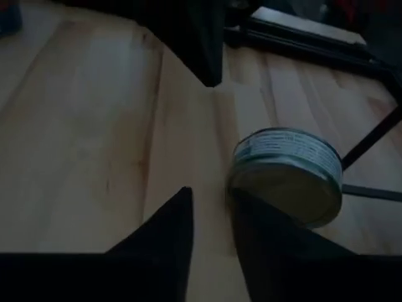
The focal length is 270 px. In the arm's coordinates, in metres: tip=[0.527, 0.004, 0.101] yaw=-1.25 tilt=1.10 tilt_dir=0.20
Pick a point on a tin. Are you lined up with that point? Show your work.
Tin: at (285, 171)
Going straight down, the gripper lands at: (169, 280)
Gap right in the image ≈ 0.063 m
Gap up in the image ≈ 0.051 m
Image right, in the arm's axes = (cos(yaw), sin(yaw)) = (cos(-1.25), sin(-1.25)) = (0.315, -0.949)
Image up, in the arm's axes = (-sin(yaw), cos(yaw)) = (0.949, 0.315)
Move = gap right × image right + gap up × image up = 0.063 × (0.315, -0.949) + 0.051 × (0.949, 0.315) = (0.068, -0.044) m
New position = tip + move = (0.527, 0.004) + (0.068, -0.044) = (0.595, -0.040) m
Distance to move = √(0.068² + (-0.044)²) = 0.081 m
Lined up (within 0.02 m)? 0.081 ≥ 0.02, so no
